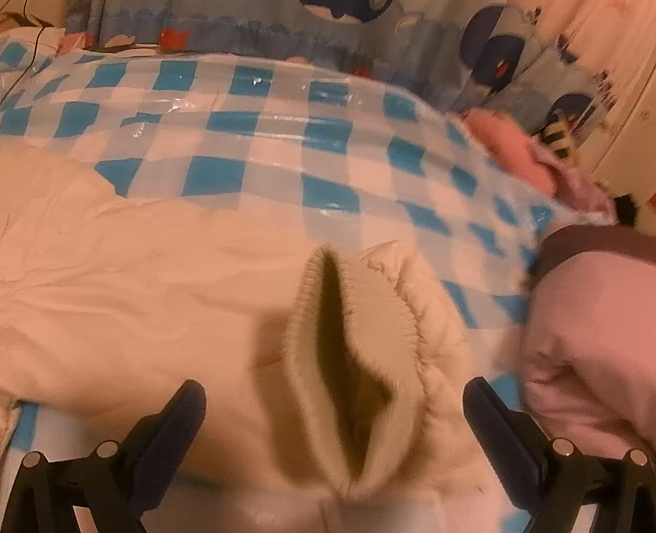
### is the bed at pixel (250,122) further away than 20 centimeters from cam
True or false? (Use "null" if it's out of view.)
True.

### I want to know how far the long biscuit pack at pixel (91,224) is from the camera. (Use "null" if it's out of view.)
null

